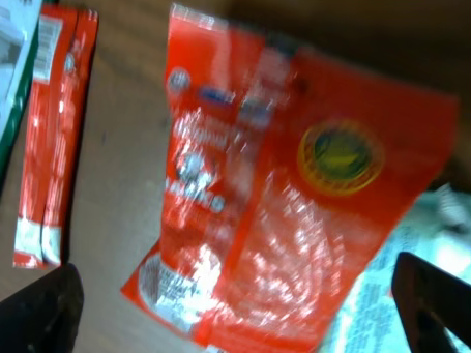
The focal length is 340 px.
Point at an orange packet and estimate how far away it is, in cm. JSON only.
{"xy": [67, 25], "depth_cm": 17.9}
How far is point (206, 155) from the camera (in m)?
0.140
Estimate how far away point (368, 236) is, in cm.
12.5
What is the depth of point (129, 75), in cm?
18.1
